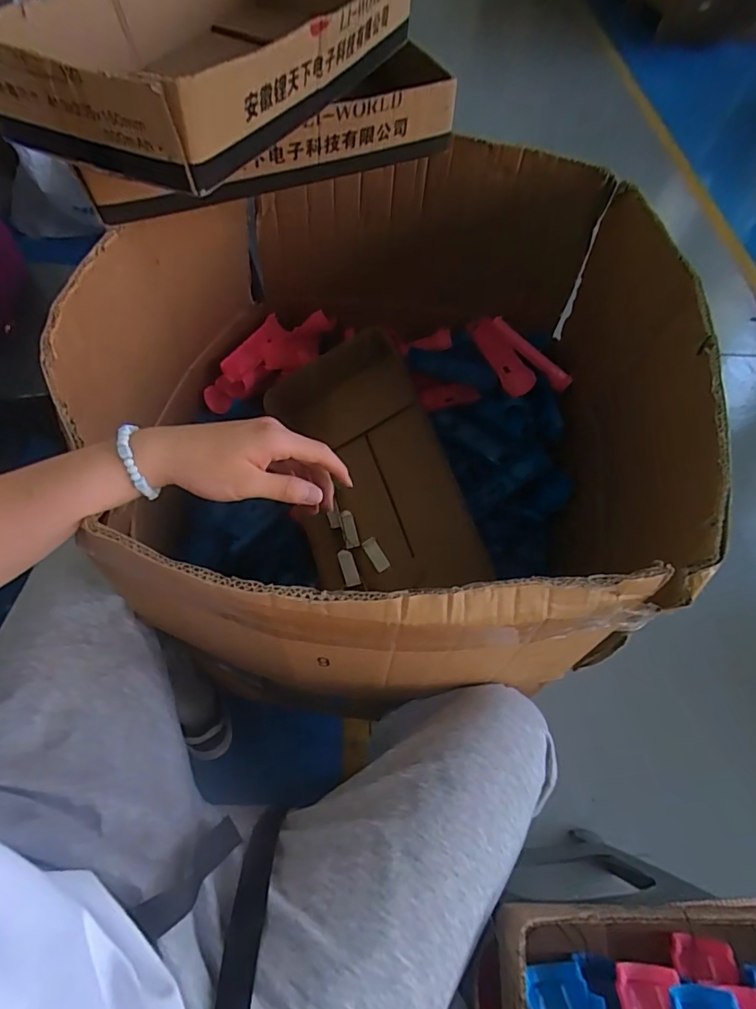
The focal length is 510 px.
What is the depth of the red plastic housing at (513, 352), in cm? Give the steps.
Edge pixels: (476, 321), (560, 392)
Real size: about 17.9 cm
Apparent size = sqrt((560 - 476)^2 + (392 - 321)^2) = 110 px
Depth = focal length * real size / apparent size = 510 * 17.9 / 110 = 83.0 cm
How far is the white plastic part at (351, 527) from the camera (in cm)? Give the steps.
Edge pixels: (344, 510), (353, 548)
Real size: about 6.3 cm
Apparent size = sqrt((353 - 344)^2 + (548 - 510)^2) = 39 px
Depth = focal length * real size / apparent size = 510 * 6.3 / 39 = 82.4 cm
